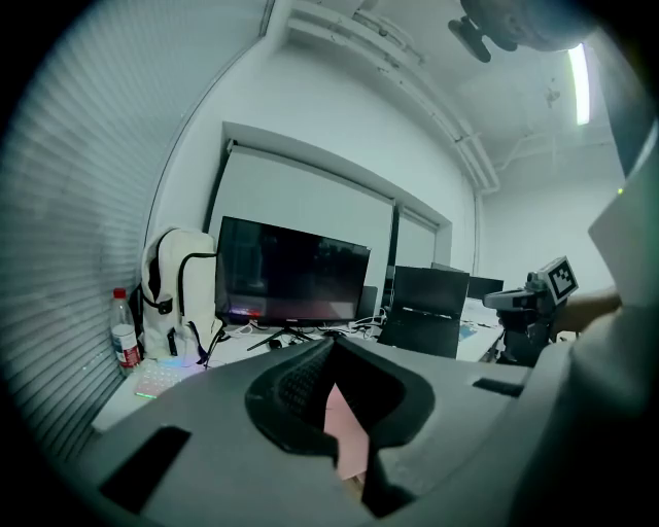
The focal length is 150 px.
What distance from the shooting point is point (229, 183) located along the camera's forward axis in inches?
28.92

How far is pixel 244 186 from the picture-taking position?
0.774 m

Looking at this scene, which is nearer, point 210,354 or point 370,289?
point 210,354

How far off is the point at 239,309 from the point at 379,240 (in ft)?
3.517

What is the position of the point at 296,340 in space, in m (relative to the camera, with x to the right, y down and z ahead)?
(-0.155, 0.342, 0.623)

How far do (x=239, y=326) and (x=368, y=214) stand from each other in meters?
1.105

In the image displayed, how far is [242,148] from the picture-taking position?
2.428 feet

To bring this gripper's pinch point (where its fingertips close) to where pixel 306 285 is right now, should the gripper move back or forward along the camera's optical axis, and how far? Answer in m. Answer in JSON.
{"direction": "forward", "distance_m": 0.497}

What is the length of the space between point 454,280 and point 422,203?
953 millimetres

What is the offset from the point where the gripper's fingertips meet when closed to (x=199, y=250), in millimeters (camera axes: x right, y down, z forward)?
(-401, -87, 269)

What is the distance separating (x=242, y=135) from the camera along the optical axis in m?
0.674

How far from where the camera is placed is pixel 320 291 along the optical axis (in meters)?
0.636

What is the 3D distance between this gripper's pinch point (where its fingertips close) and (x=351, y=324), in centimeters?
83.0

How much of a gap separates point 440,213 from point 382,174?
86.6 cm

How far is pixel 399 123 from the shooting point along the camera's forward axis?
1136 mm

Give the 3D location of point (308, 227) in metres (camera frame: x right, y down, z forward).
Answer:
(-0.147, -0.213, 0.957)

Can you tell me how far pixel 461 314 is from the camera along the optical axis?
0.608m

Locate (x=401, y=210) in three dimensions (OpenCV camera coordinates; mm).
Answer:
(655, -486, 1358)

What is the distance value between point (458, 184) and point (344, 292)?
7.810ft

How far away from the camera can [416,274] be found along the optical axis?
2.356 feet

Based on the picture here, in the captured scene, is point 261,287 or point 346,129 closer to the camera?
point 261,287

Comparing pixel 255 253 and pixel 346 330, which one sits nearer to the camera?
pixel 255 253

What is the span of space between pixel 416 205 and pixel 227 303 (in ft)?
5.268

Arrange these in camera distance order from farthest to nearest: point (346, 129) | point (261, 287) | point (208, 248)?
point (346, 129)
point (261, 287)
point (208, 248)

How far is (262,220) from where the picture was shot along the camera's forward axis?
0.835m

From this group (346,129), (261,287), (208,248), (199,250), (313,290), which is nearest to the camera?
(199,250)

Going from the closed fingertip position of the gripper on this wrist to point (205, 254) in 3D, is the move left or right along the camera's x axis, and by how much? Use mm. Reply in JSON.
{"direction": "left", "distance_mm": 397}
